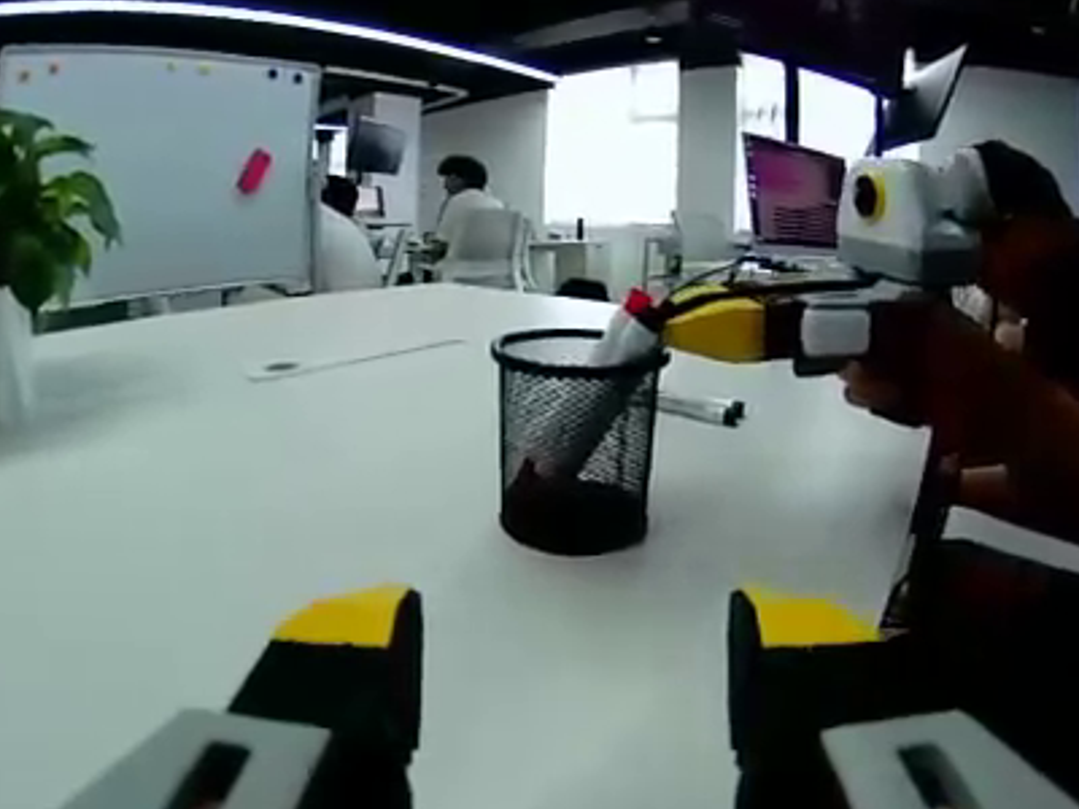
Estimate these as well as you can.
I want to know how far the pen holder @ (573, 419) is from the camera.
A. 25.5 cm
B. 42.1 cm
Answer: A
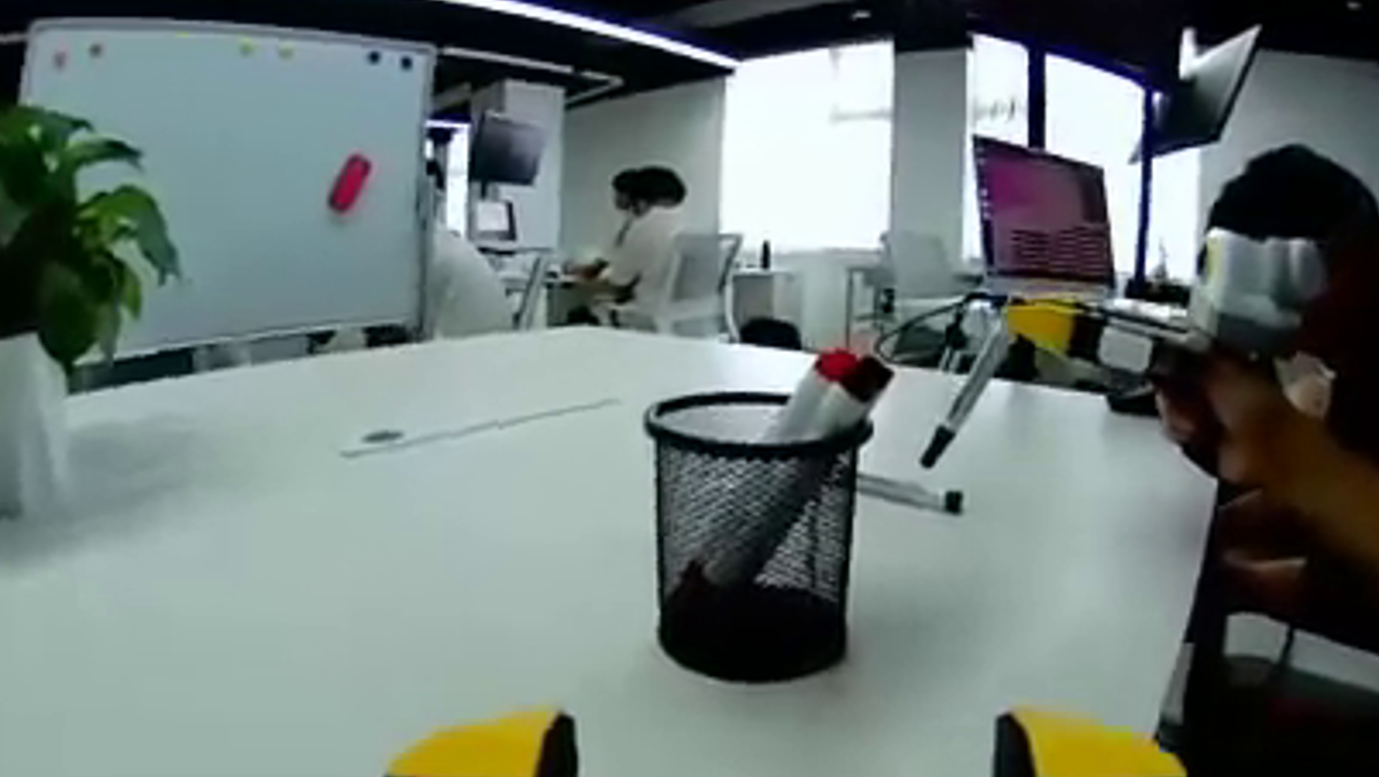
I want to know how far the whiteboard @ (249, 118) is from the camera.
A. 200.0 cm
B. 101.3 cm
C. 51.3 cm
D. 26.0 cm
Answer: B
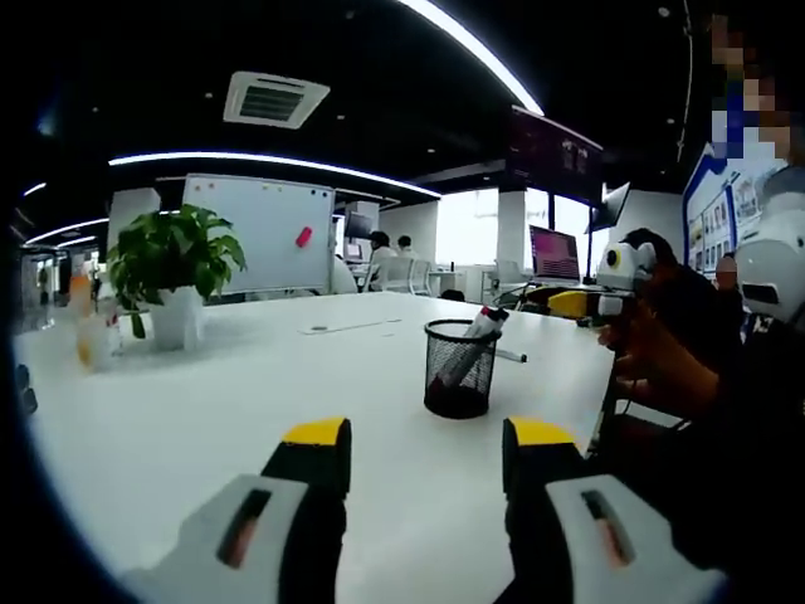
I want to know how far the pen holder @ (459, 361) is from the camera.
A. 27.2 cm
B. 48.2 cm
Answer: A
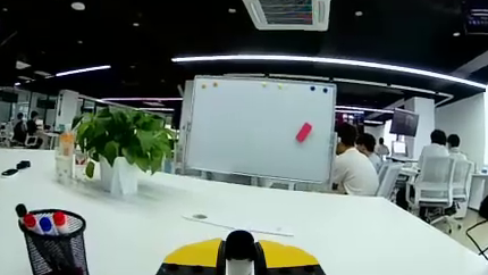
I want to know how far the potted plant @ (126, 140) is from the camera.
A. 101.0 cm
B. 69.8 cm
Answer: B
